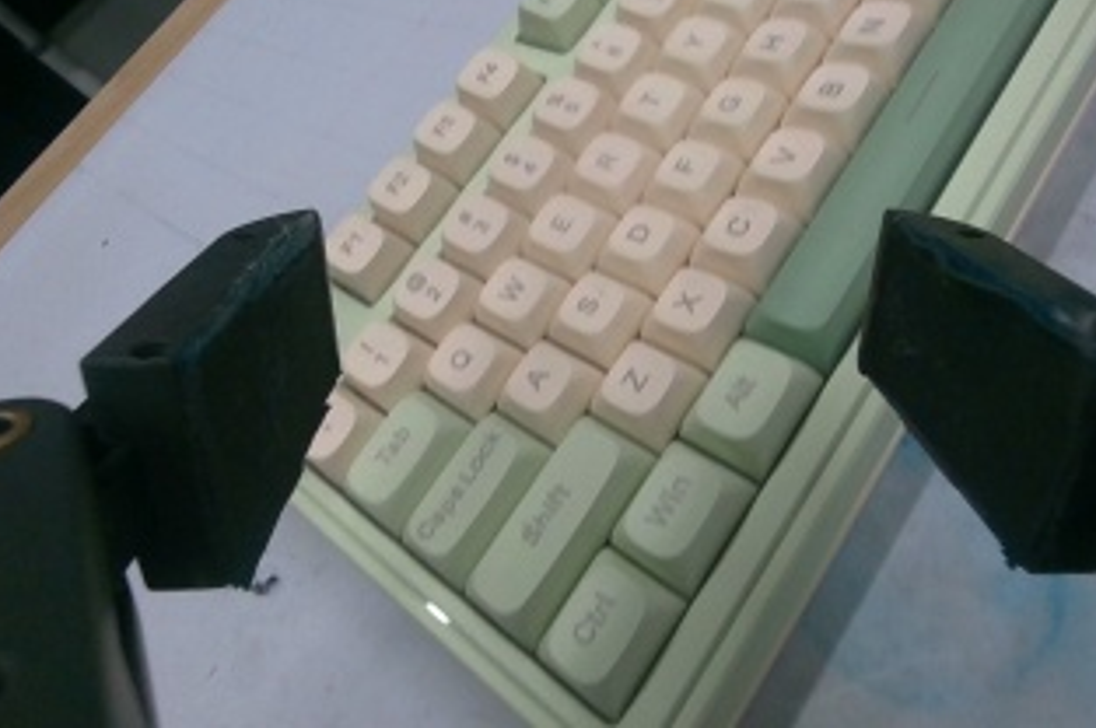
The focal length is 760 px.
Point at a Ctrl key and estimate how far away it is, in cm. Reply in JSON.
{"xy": [607, 631], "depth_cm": 12.5}
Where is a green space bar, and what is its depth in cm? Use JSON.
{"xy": [810, 309], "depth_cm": 13.9}
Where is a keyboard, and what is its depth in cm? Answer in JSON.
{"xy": [789, 61], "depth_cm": 17.0}
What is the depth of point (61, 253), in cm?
32.7
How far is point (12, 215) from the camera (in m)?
0.40
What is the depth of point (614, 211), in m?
0.17
